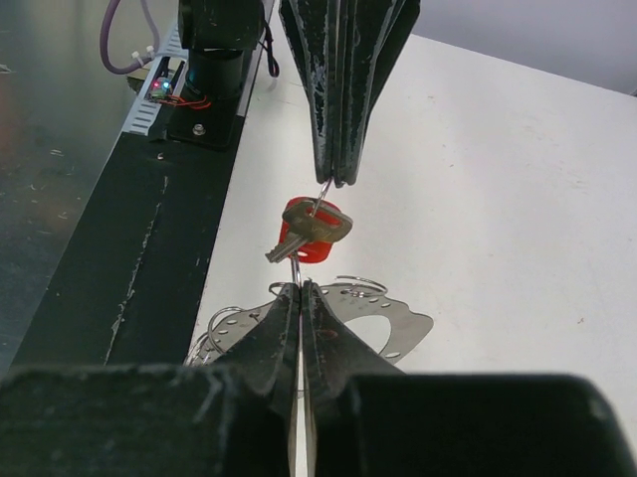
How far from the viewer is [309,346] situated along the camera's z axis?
91mm

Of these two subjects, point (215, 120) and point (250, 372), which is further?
point (215, 120)

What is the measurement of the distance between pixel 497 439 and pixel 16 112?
1.826 feet

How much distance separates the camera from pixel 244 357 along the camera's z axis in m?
0.084

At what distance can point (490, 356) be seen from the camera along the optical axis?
42.6cm

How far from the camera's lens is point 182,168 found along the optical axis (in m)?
0.458

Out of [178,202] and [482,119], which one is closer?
[178,202]

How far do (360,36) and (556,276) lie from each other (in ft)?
1.576

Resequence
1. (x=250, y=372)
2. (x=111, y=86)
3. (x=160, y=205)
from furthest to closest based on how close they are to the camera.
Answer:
(x=111, y=86) > (x=160, y=205) > (x=250, y=372)

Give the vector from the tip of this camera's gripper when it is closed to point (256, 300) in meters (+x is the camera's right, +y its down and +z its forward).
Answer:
(-0.052, 0.039, 0.249)

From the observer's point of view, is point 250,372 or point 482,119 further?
point 482,119

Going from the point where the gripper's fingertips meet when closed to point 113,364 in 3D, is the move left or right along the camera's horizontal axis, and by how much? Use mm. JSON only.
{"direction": "left", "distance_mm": 159}

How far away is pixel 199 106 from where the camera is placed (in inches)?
19.91

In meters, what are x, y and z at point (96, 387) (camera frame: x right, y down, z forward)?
(-0.017, 0.011, 0.032)

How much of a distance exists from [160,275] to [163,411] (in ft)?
1.251

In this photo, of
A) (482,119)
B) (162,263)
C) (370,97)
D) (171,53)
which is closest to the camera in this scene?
(370,97)

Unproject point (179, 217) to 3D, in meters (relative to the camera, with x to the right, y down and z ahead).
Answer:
(-0.139, -0.021, 0.425)

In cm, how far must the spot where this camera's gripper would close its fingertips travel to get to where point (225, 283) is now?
26.4

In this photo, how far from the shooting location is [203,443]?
0.029m

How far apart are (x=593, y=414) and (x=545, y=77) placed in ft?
2.796

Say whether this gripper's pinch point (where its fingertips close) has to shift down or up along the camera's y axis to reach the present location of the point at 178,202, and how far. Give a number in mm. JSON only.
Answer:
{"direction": "up", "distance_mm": 56}

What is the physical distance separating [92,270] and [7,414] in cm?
38.8

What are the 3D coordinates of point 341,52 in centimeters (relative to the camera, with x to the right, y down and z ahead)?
(0.6, -5.1, 11.8)

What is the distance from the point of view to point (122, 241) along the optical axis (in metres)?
0.396

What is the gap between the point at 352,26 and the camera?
0.115m

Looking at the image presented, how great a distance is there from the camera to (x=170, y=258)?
399 mm

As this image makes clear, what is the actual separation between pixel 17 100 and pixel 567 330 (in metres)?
0.646
